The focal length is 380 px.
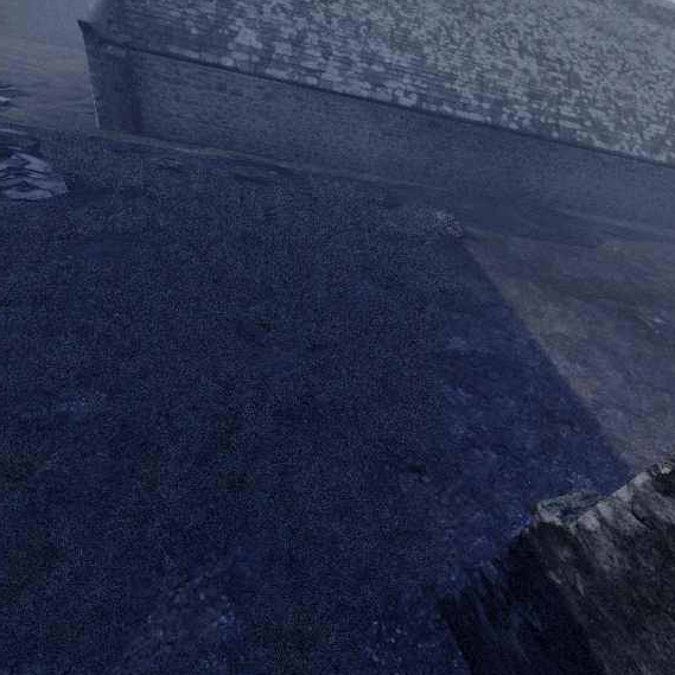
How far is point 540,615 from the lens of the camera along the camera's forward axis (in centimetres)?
304

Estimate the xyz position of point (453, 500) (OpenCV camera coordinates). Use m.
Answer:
(1.62, 2.24, 5.32)

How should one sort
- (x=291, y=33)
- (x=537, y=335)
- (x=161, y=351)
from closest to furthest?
(x=161, y=351) < (x=537, y=335) < (x=291, y=33)

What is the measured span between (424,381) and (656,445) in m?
4.51

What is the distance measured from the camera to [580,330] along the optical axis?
9.46 m

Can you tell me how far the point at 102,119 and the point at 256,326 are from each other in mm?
12776

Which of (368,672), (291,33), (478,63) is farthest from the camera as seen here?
(478,63)

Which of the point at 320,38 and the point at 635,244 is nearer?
the point at 320,38

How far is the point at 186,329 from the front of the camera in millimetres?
6484

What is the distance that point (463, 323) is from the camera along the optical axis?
28.6 feet

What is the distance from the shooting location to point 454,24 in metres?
15.2

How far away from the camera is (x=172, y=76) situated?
13.5m

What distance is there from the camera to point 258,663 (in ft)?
11.9

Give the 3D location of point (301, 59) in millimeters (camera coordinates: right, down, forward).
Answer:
(-1325, -10423, 13801)

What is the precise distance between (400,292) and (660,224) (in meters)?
19.1

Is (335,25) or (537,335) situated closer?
(537,335)

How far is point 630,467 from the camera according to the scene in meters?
6.33

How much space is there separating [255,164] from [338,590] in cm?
1431

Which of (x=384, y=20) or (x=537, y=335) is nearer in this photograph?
(x=537, y=335)

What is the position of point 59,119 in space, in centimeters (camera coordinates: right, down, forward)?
(-1032, -816, 1412)

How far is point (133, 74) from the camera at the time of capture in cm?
1337

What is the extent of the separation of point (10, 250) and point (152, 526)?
6067mm

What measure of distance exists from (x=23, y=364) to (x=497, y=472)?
6.89m
